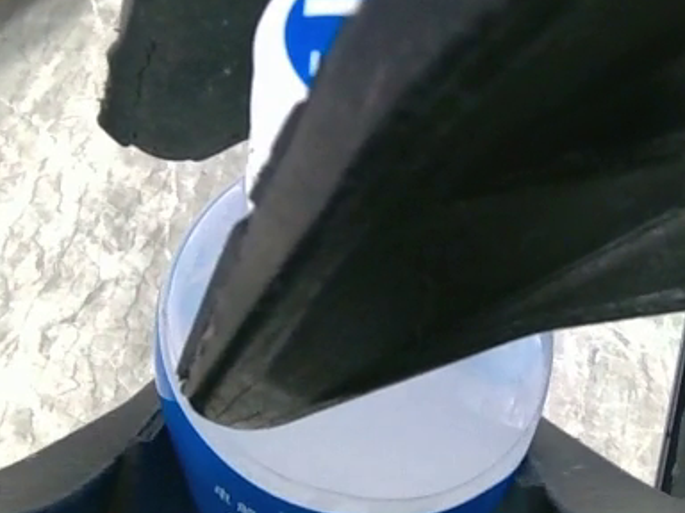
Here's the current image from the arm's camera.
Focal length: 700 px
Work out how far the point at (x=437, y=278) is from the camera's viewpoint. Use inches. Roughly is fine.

It's 2in away.

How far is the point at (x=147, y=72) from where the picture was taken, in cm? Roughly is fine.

It's roughly 7cm from the lens.

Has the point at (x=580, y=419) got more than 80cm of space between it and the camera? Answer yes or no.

no

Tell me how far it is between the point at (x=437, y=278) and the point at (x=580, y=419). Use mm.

About 333mm, straight-line.

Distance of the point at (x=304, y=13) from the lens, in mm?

It's about 62mm away.

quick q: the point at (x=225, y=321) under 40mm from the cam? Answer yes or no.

no

